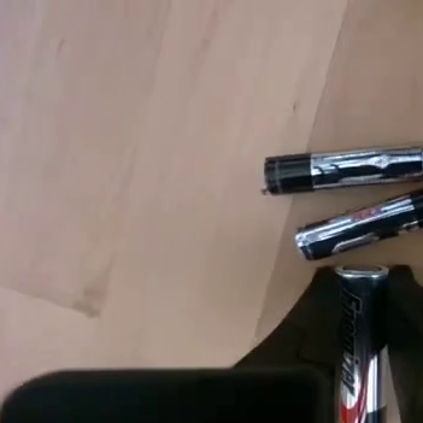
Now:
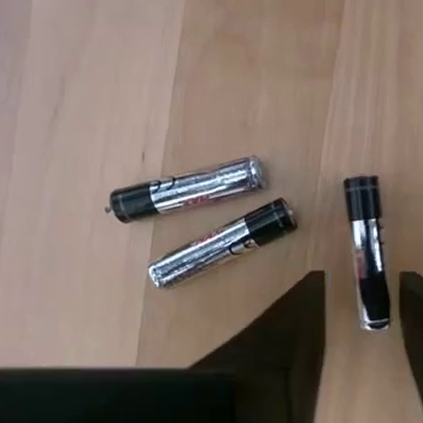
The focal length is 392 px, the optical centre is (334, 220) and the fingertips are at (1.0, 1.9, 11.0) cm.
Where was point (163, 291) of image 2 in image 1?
[307, 259]
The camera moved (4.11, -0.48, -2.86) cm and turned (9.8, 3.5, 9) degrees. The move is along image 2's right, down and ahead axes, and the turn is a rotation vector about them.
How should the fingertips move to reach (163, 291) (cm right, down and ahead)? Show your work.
Same point in image 1: (307, 259)
Lens distortion: small
Without the rotation = (307, 259) rotated by (-9.8, -3.5, -9) degrees = (294, 335)
Disparity in x = 294 - 163 = 131 px
Pixels from centre = 294 - 334 = -40 px
Depth = (focal length · move right - pixels from centre · move ahead) / disparity = (392 · 4.11 - (-40) · (-2.86)) / 131 = (1611.12 - 114.4) / 131 = 1496.72 / 131 = 11.4 cm
Right of the camera = (x - centre x) · depth / focal length = (163 - 334) · 11.4 / 392 = -5.0 cm
Down from the camera = (y - centre y) · depth / focal length = (291 - 220) · 11.4 / 392 = 2.1 cm
From the fingertips = (right, down, depth) - fingertips = (-5.0, 2.1, 11.4) - (1.0, 1.9, 11.0) = (-6.0, 0.2, 0.4) cm
Between the fingers? no
